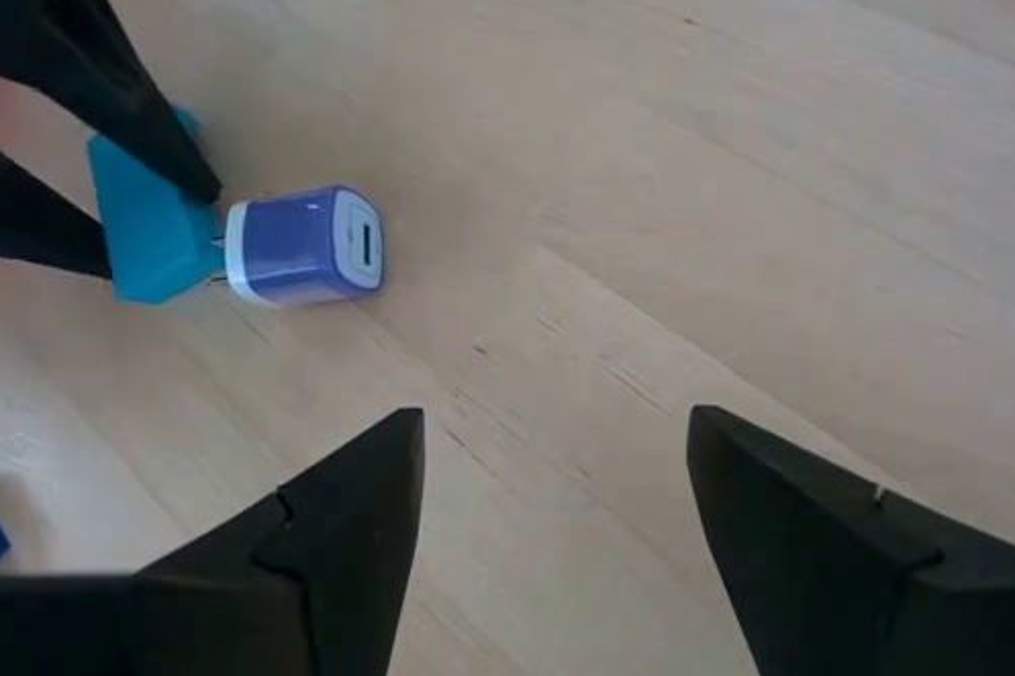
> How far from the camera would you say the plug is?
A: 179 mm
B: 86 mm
A
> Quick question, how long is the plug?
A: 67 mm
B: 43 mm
B
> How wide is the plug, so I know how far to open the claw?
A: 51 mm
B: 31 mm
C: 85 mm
B
